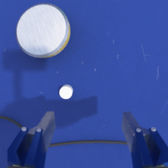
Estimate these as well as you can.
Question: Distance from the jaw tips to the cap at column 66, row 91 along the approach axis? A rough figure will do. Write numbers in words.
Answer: seventy millimetres

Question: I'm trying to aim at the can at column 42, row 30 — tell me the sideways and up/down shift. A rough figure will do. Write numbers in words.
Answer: left sixty-seven millimetres, up one hundred five millimetres

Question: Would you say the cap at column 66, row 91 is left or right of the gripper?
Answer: left

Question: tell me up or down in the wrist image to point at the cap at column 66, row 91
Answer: up

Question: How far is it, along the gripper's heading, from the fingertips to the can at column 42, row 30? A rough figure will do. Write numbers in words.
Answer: sixty-four millimetres

